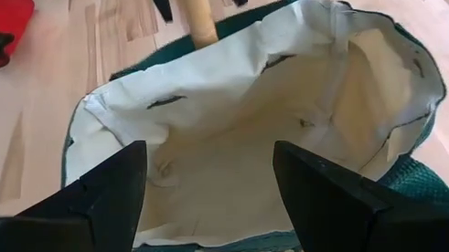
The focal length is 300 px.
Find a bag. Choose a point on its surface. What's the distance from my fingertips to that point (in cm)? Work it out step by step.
Where the fingertips would meet: at (216, 150), depth ≈ 10.9 cm
Bag: at (316, 78), depth ≈ 20.5 cm
Forward = object depth − fingertip depth = 20.5 − 10.9 = 9.6 cm
Right of the fingertips ≈ 7.9 cm
Down from the fingertips ≈ -3.4 cm
Distance = √(forward² + right² + down²) = √(9.6² + 7.9² + (-3.4)²) = 12.9 cm
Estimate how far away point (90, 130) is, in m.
0.179
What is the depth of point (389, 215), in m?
0.057
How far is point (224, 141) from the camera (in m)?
0.284
